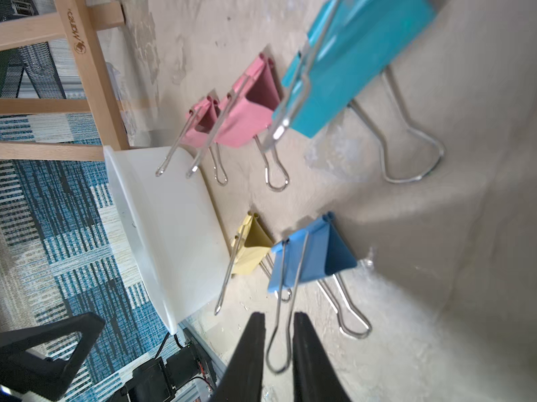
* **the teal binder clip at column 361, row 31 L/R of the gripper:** right
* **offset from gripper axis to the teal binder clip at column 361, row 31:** 0.022 meters to the right / 0.098 meters up
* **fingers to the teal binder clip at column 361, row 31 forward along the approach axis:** 0.010 meters
